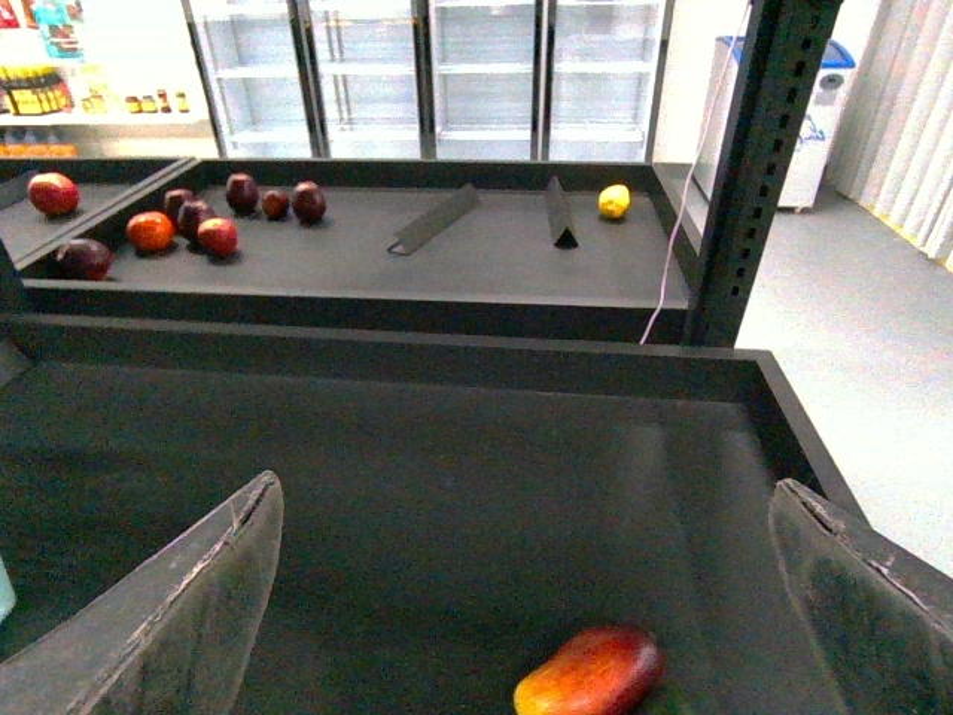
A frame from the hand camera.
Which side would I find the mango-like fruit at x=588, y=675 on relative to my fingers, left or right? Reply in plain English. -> Compared with the jaws, the mango-like fruit at x=588, y=675 is off to the right.
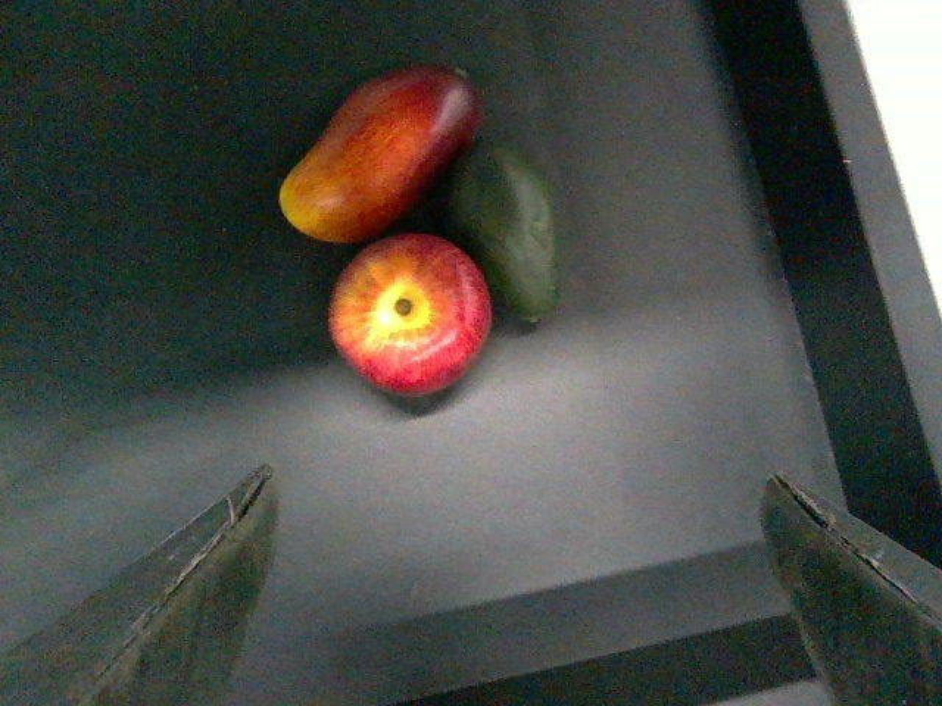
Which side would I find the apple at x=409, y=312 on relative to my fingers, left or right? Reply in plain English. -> Compared with the jaws, the apple at x=409, y=312 is off to the left.
